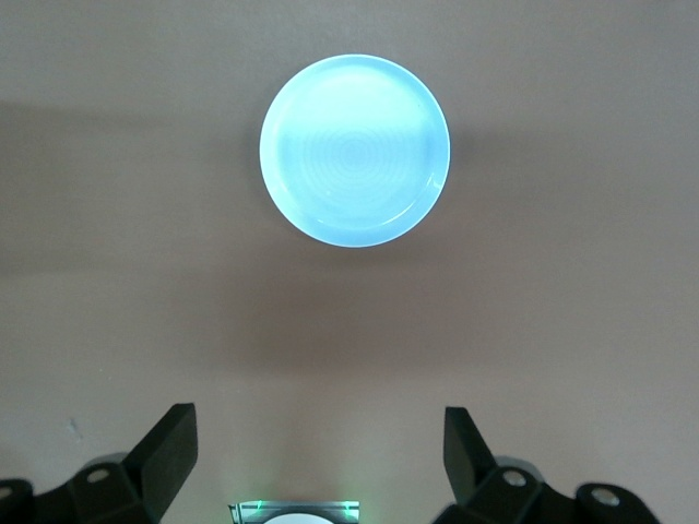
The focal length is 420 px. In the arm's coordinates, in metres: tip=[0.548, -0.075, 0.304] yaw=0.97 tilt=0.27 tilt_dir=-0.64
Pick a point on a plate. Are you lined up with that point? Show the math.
Plate: at (355, 151)
Going straight down, the gripper lands at: (341, 210)
Offset right in the image ~ 0.015 m
Offset up in the image ~ 0.061 m
Image right, in the arm's axes = (cos(yaw), sin(yaw)) = (cos(0.97), sin(0.97)) = (0.565, 0.825)
Image up, in the arm's axes = (-sin(yaw), cos(yaw)) = (-0.825, 0.565)
Move = offset right * image right + offset up * image up = 0.015 * (0.565, 0.825) + 0.061 * (-0.825, 0.565) = (-0.042, 0.047) m
New position = tip + move = (0.548, -0.075) + (-0.042, 0.047) = (0.506, -0.028) m
Distance to move = sqrt((-0.042)**2 + 0.047**2) = 0.063 m
Lined up (within 0.02 m)? 0.063 >= 0.02, so no
